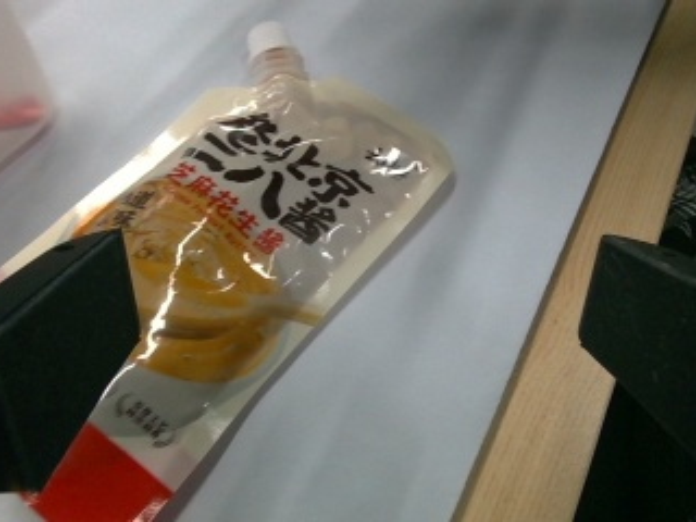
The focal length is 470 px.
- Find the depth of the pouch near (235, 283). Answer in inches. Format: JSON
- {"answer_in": 5.3}
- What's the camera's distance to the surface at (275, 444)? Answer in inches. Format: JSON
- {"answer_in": 5.1}
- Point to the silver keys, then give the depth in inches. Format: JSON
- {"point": null, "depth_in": null}
